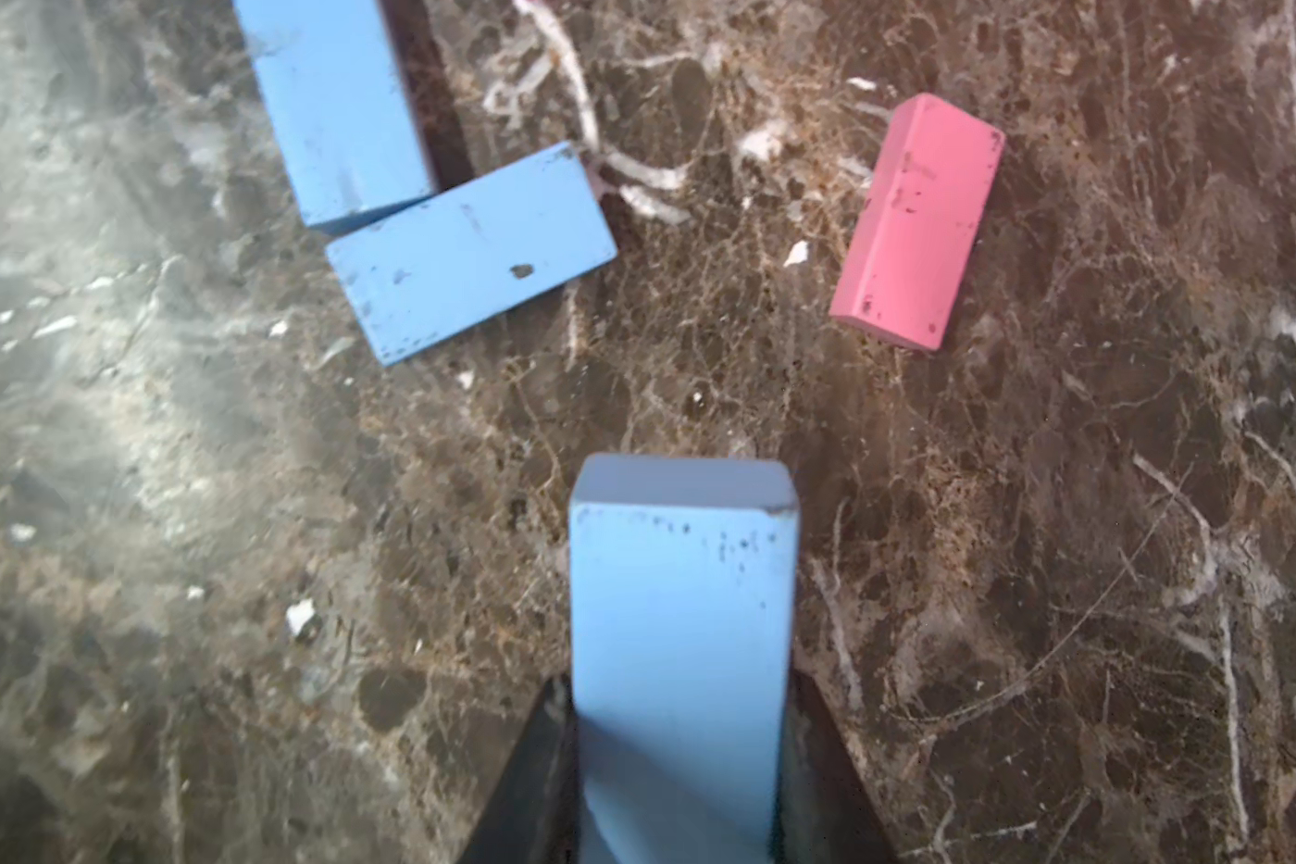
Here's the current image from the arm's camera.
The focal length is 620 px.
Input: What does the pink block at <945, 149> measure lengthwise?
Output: 6.2 cm
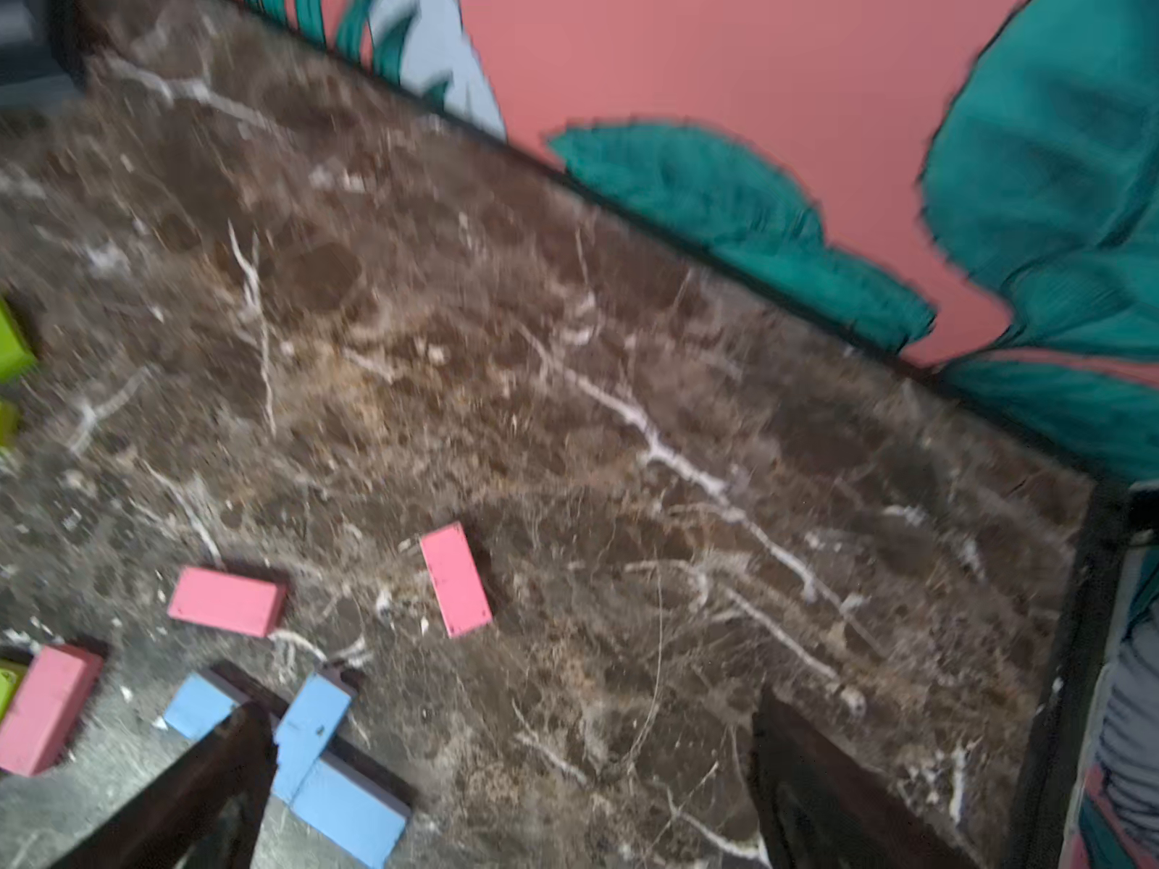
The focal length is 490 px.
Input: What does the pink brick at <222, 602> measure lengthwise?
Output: 6.4 cm
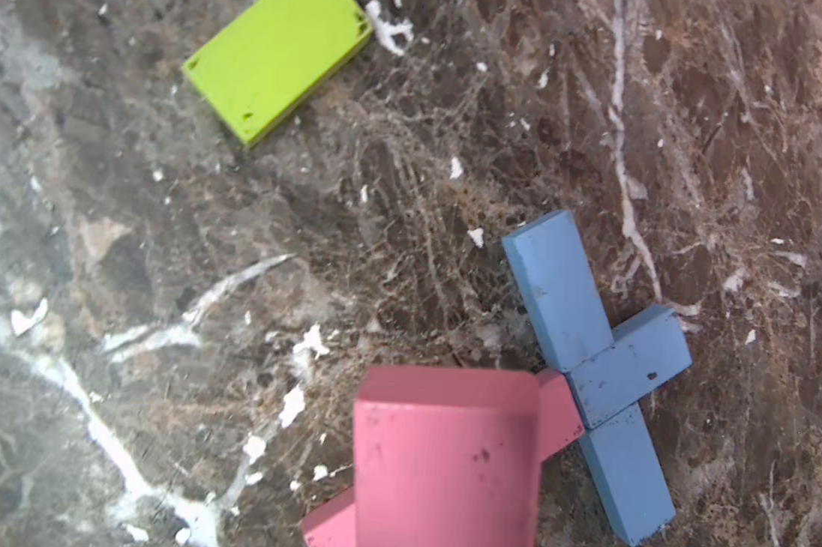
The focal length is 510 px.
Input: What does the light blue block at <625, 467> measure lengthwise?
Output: 5.9 cm
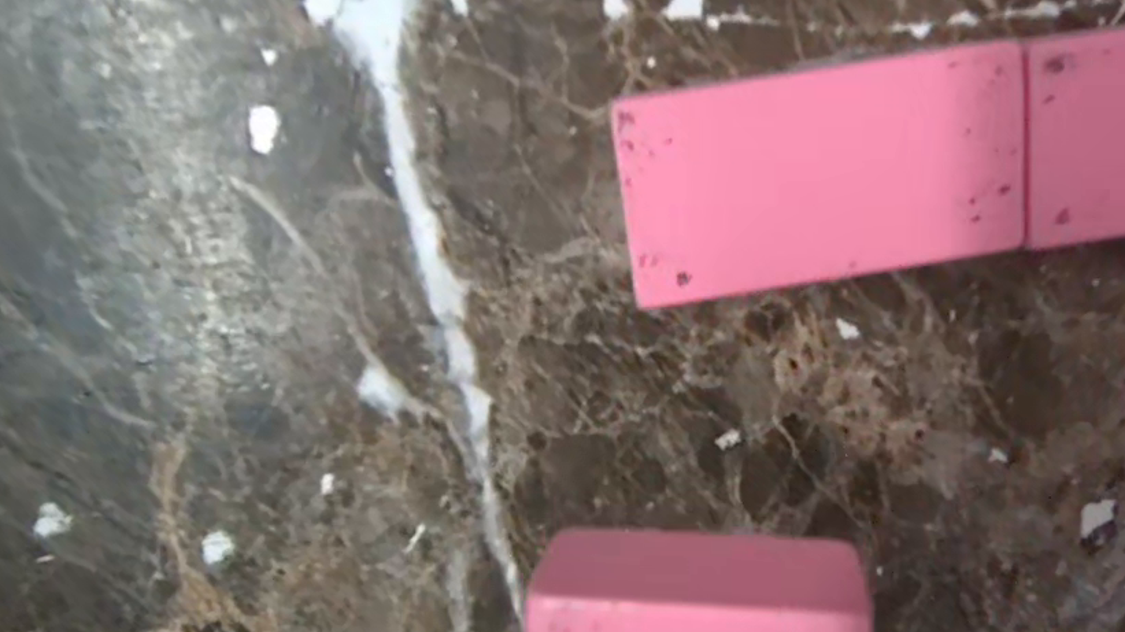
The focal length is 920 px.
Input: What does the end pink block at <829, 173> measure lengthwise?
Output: 6.0 cm
